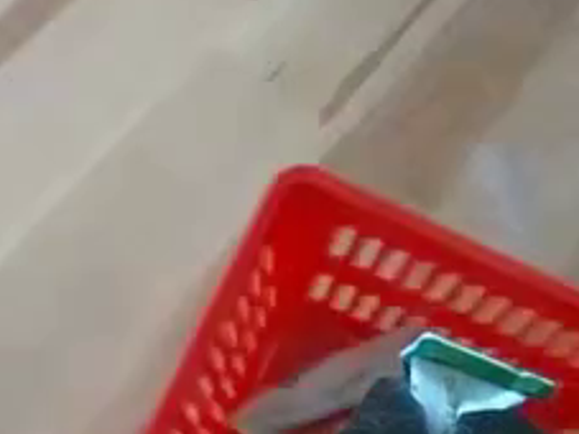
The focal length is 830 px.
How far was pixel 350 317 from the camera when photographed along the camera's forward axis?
23.7 cm

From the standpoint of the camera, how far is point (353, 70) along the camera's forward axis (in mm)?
284

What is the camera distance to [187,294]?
24.5cm

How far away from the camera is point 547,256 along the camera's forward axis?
264 mm

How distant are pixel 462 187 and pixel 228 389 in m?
0.108

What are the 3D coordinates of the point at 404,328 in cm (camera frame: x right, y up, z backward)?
(3.3, -3.1, -23.0)

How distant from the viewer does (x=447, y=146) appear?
27.6 cm

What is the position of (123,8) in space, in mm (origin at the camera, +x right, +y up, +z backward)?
(-53, 67, -282)

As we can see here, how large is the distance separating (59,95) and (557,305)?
16.3 cm

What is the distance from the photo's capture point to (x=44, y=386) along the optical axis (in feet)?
0.752

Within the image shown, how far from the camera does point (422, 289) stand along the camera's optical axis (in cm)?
21.7

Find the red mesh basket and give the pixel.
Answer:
(307, 315)

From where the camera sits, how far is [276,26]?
28.7 cm

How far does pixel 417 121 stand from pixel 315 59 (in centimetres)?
4.0

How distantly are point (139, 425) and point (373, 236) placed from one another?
84 millimetres
